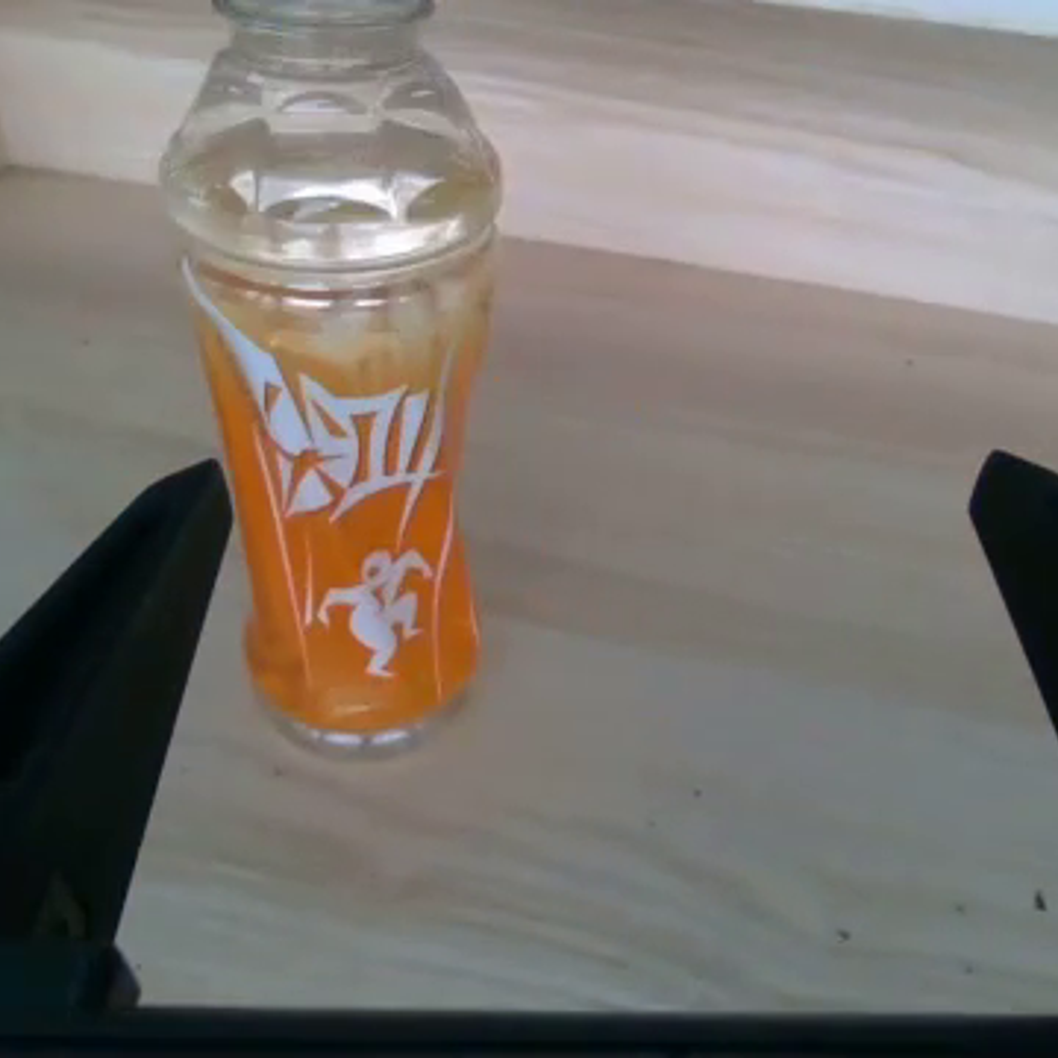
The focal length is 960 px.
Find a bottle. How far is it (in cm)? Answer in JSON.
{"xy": [327, 166], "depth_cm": 17.9}
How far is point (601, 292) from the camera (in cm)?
44.3
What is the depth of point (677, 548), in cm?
32.7
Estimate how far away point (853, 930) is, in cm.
23.6
